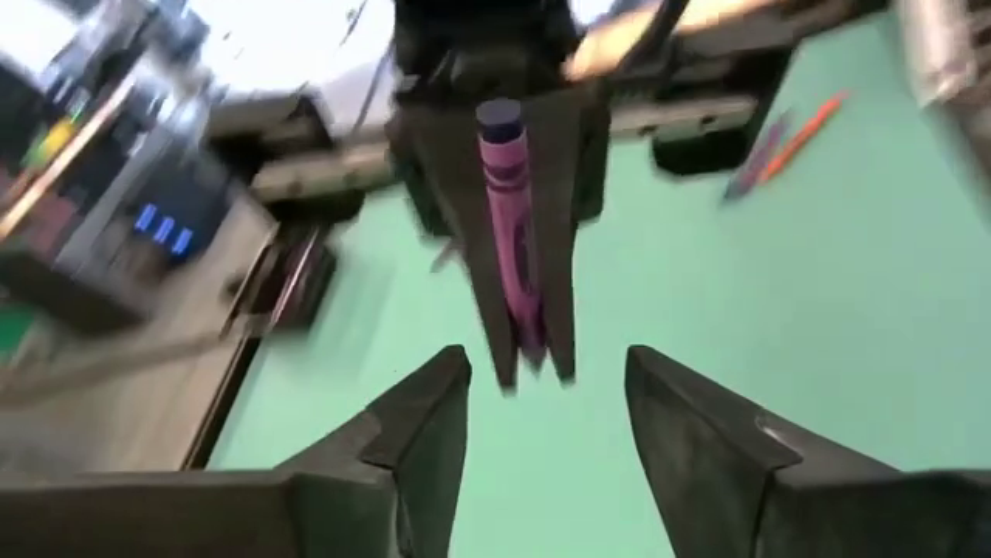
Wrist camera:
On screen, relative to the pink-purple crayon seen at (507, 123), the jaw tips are lower.
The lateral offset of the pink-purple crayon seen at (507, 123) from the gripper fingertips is 9 millimetres to the left.
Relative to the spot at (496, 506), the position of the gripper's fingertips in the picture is higher.
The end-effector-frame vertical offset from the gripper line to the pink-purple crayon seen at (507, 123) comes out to 51 millimetres up.
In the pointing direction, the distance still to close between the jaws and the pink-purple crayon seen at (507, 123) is 8 millimetres.
